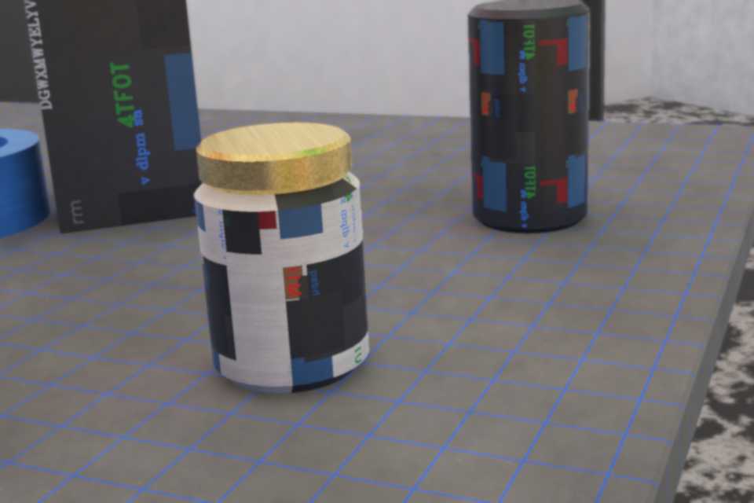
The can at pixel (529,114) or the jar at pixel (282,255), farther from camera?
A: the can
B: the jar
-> A
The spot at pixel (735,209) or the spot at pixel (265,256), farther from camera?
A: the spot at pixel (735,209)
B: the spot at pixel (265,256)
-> A
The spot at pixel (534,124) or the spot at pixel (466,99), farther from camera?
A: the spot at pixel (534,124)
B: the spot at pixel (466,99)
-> B
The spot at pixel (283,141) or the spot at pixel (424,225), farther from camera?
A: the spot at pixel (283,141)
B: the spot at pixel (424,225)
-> B
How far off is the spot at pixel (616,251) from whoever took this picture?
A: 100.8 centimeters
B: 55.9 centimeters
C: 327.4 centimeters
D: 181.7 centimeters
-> B
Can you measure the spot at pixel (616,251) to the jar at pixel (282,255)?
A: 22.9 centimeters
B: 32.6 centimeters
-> A
